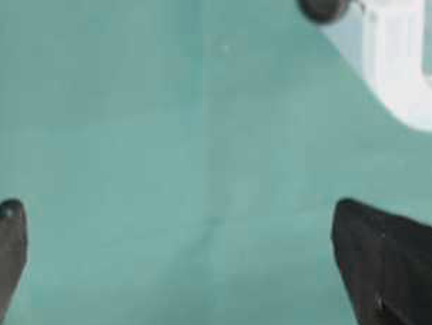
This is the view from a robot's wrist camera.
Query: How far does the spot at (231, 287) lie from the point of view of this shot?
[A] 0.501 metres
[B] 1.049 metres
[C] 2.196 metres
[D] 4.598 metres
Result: A
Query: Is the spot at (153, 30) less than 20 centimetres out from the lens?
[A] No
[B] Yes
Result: A
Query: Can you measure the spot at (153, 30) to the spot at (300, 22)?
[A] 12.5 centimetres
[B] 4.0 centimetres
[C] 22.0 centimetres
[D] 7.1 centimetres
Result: D
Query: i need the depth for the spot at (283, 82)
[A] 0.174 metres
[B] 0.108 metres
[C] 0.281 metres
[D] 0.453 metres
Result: D
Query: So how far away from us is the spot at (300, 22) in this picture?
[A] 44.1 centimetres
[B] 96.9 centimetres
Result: A
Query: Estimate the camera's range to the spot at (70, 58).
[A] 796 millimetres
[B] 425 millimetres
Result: B
